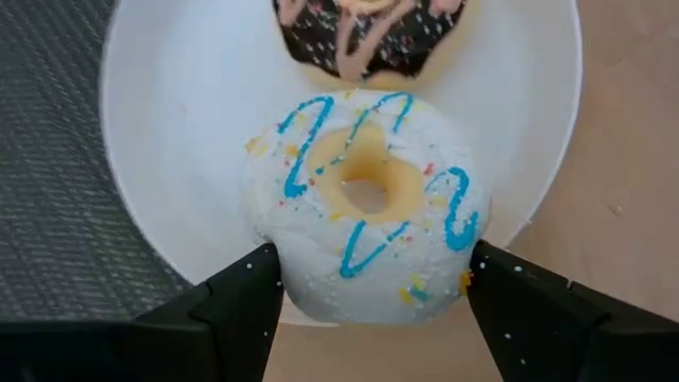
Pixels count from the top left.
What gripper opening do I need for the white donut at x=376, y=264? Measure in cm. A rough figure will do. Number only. 6
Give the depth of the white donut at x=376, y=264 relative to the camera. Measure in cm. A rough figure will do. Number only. 8
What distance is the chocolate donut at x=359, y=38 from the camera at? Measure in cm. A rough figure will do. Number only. 13
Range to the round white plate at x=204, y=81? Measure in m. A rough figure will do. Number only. 0.16
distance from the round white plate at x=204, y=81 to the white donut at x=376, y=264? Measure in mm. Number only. 124
